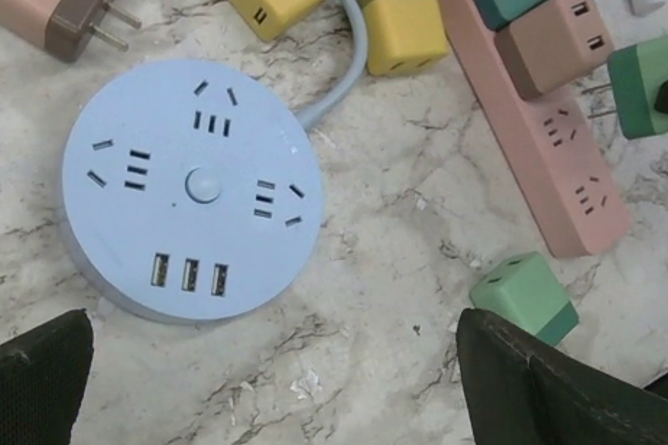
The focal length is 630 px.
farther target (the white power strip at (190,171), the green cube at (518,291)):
the green cube
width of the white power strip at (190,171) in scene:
4.2 inches
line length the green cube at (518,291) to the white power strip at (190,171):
7.0 inches
